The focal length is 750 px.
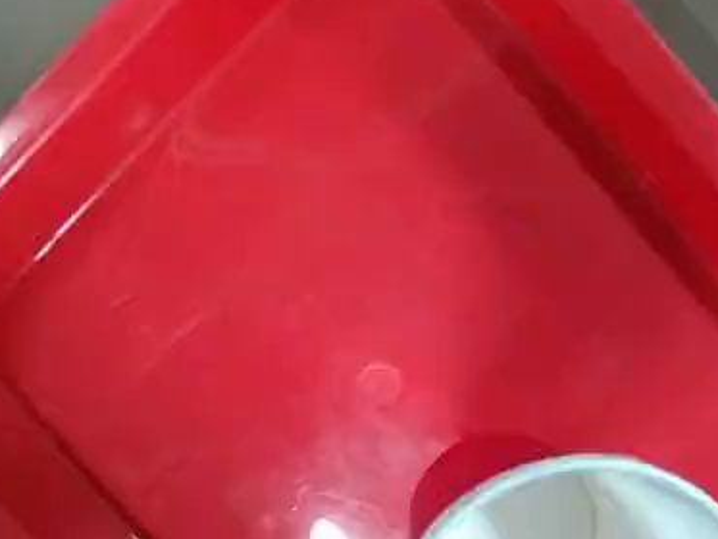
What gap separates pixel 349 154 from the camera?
0.24 m

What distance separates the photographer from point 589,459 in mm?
125

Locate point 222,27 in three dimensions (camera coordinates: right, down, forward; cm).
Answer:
(-4.0, -7.2, 23.6)

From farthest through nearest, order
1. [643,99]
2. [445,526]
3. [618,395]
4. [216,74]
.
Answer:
[216,74] → [618,395] → [643,99] → [445,526]

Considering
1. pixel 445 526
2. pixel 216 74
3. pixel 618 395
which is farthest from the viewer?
pixel 216 74

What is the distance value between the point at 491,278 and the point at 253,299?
3.09 inches

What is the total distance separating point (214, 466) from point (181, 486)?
0.01 metres

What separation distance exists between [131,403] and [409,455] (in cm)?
9.7

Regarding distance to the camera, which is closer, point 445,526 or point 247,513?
point 445,526

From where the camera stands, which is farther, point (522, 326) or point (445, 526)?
point (522, 326)

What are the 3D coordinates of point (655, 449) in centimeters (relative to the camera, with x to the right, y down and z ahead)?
(9.4, 5.7, 22.4)

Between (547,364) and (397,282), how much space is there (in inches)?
2.15

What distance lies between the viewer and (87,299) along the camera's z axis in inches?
10.36

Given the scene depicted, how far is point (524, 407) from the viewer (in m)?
0.23

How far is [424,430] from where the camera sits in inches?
9.48

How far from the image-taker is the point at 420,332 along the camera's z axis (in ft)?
0.78

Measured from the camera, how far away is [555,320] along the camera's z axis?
8.99 inches

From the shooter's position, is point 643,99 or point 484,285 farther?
point 484,285

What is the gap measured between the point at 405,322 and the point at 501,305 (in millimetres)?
31

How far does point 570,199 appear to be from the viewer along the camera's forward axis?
225 millimetres

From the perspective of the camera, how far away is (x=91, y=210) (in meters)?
0.26

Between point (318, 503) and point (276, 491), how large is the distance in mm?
15

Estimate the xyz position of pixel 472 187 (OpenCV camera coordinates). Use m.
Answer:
(0.036, -0.025, 0.232)
